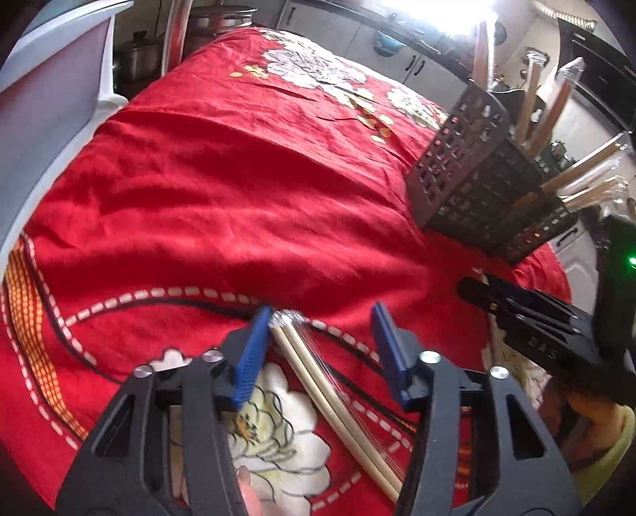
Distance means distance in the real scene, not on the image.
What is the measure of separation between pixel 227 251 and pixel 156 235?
39 millimetres

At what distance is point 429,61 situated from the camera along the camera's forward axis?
1032 millimetres

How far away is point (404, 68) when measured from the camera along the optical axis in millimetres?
1095

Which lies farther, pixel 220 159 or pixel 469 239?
pixel 469 239

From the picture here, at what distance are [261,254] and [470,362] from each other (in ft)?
0.518

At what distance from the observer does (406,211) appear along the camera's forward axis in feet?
0.610

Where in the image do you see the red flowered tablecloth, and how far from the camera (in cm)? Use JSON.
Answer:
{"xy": [198, 178], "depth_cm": 13.2}

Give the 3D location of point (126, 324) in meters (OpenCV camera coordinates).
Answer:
(-0.084, 0.032, 0.080)

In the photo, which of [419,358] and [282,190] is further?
[282,190]

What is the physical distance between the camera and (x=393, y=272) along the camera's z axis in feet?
0.493

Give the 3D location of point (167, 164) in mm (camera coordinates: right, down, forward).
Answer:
(-95, -57, 128)

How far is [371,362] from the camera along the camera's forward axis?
0.117 metres

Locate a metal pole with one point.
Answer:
(175, 36)

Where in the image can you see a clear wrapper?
[318, 393]

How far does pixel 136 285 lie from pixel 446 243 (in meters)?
0.219

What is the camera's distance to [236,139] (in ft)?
0.488

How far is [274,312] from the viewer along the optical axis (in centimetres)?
11.4

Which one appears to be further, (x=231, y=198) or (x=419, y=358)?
(x=231, y=198)

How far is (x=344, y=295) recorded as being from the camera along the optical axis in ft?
0.429

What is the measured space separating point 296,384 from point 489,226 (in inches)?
8.15

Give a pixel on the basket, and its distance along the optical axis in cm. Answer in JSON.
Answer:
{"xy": [456, 167], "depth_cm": 15.3}
